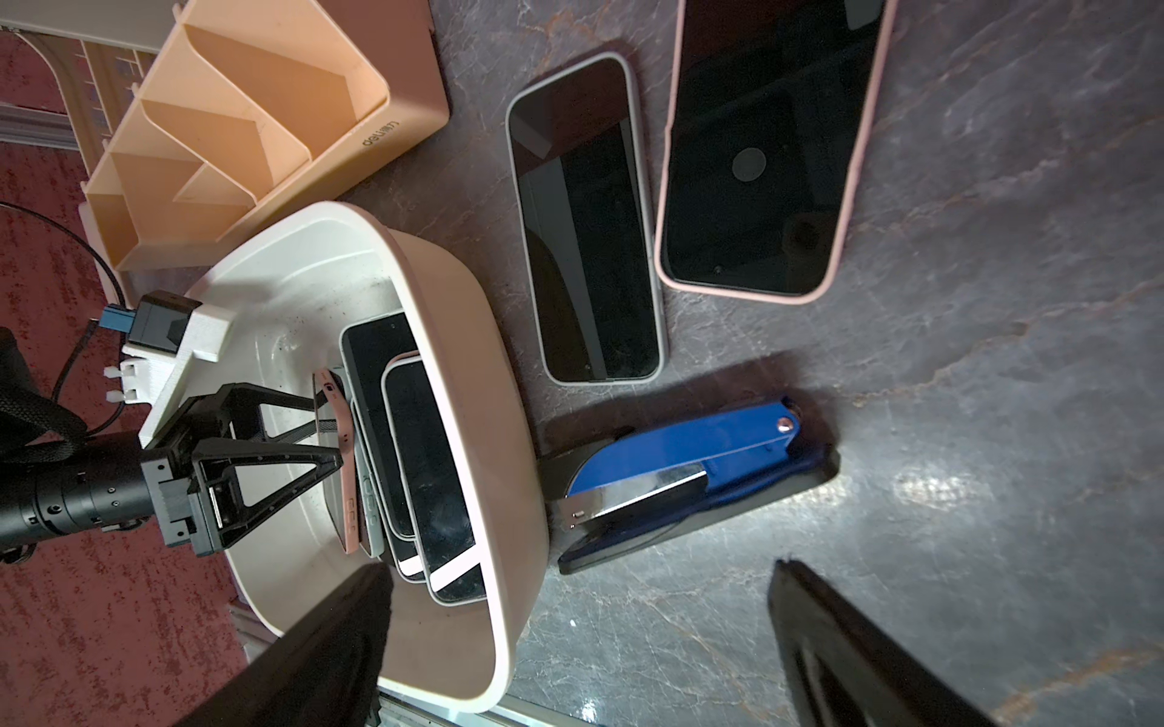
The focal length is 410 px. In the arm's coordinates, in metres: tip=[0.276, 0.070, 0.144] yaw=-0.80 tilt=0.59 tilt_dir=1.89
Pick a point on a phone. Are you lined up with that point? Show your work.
Phone: pixel (571, 119)
Where the gripper would land: (701, 427)
Error right in the image ≈ -0.076 m
Error up in the image ≈ 0.135 m
Image right, in the arm's axes = (cos(yaw), sin(yaw)) = (cos(-0.80), sin(-0.80)) = (0.697, -0.717)
Image up, in the arm's axes = (-sin(yaw), cos(yaw)) = (0.717, 0.697)
Move = error right * image right + error up * image up = -0.076 * (0.697, -0.717) + 0.135 * (0.717, 0.697) = (0.044, 0.149) m
Target = tip + move = (0.276, 0.070) + (0.044, 0.149) = (0.320, 0.219) m
Distance to move = sqrt(0.044^2 + 0.149^2) = 0.155 m
Lined up (within 0.02 m)? 0.155 >= 0.02, so no
